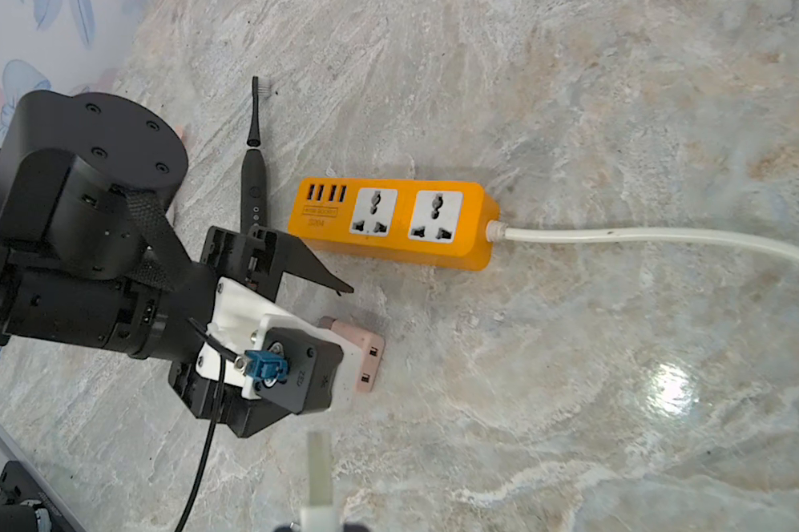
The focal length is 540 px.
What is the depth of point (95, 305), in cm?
26.6
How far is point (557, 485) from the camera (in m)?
0.304
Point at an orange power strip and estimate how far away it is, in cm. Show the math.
Pixel: (396, 219)
Opposite edges: (388, 260), (398, 180)
Size in pixels = √((398 − 388)² + (260 − 180)²) = 81 px
Real size ≈ 5.4 cm
Depth = focal length × real size ÷ size in pixels = 540 × 5.4 ÷ 81 = 36.0 cm
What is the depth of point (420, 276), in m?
0.392
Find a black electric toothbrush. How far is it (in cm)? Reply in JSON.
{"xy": [252, 190], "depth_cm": 49.1}
